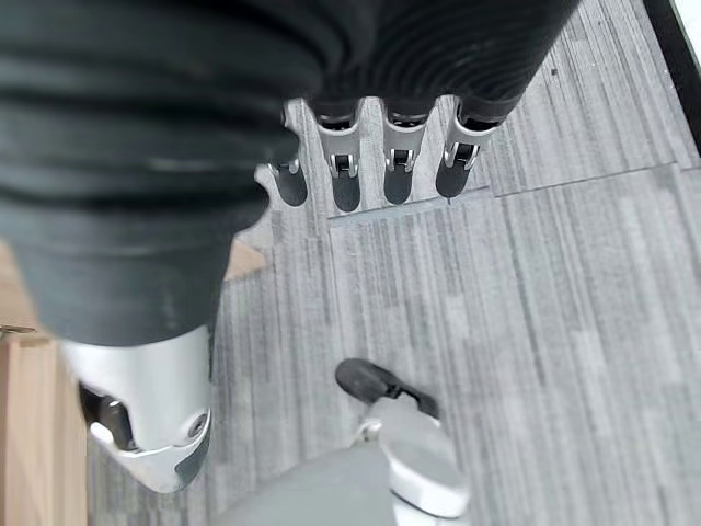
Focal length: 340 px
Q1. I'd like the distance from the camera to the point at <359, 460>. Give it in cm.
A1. About 23.2 cm from the camera.

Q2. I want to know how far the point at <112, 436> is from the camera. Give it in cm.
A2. 11.8 cm, roughly.

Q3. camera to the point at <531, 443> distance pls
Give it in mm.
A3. About 512 mm.

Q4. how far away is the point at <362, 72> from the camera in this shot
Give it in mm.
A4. Maybe 68 mm.

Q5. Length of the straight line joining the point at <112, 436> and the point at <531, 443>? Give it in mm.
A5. My estimate is 570 mm.

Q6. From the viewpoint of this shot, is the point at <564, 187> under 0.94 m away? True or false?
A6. true

